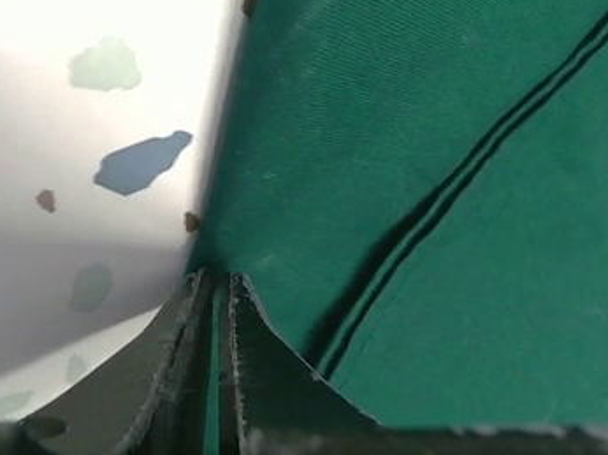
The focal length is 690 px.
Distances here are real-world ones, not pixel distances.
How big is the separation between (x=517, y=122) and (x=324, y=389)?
0.438ft

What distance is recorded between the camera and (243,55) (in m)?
0.125

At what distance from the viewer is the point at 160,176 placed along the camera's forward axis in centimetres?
12.9

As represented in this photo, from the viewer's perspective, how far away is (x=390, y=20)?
0.441 ft

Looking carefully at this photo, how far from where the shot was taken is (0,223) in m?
0.111

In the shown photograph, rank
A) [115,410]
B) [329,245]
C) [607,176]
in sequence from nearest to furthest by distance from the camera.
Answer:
1. [115,410]
2. [329,245]
3. [607,176]

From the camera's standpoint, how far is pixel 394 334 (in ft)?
0.694

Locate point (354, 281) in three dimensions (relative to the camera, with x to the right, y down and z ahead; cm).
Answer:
(1.3, 1.4, 18.7)

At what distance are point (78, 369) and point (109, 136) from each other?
0.056 meters

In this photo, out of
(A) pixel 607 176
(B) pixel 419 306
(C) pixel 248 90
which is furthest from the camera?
(A) pixel 607 176

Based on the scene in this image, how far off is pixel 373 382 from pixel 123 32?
144mm

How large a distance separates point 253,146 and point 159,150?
1.9cm

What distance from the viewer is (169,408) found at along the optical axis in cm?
8.2

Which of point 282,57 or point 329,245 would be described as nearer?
point 282,57

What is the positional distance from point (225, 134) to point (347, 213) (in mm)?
44

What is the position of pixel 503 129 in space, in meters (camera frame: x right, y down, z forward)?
(0.055, -0.028, 0.193)

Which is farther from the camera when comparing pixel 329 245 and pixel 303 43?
pixel 329 245

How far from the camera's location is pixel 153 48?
11.1 cm

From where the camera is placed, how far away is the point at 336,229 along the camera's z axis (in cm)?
16.8

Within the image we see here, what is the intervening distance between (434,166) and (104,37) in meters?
0.102

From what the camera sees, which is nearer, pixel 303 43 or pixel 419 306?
pixel 303 43

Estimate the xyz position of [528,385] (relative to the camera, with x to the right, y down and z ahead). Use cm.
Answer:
(9.7, 6.8, 31.2)

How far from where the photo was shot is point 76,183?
11.6cm
